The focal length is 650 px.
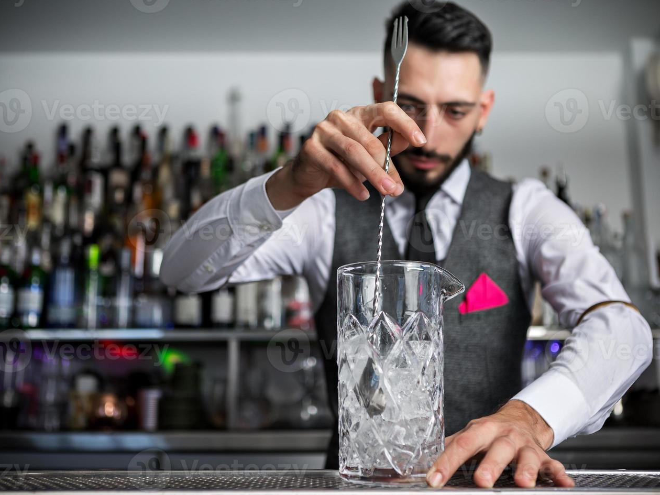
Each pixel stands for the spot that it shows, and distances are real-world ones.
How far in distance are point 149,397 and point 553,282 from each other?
152cm

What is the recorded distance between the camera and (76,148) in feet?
8.32

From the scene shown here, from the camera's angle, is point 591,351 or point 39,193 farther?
point 39,193

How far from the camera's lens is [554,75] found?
2.68 metres

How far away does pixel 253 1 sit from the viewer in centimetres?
231

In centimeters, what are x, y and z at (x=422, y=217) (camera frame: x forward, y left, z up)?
(119, -17, 5)

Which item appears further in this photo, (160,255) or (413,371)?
(160,255)

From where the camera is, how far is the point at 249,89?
103 inches

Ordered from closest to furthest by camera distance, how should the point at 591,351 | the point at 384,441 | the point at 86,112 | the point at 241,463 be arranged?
the point at 384,441
the point at 591,351
the point at 241,463
the point at 86,112

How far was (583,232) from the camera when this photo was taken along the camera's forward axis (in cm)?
108

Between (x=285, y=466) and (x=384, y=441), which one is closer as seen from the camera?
(x=384, y=441)

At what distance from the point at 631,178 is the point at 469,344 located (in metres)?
1.89

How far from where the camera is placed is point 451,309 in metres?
1.06

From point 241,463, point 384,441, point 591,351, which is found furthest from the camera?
point 241,463

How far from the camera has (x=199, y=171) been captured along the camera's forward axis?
7.91ft

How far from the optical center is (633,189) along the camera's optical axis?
261 centimetres

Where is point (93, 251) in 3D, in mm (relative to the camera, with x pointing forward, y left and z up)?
(2327, 844, -13)

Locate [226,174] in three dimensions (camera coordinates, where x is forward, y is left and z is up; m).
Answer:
(2.45, 0.39, 0.27)

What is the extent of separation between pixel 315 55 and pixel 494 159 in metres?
0.84

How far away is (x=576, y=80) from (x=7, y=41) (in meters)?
2.29

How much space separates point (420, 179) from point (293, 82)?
1559 mm

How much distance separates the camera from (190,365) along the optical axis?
2192 millimetres

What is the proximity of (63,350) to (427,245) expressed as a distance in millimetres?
1718
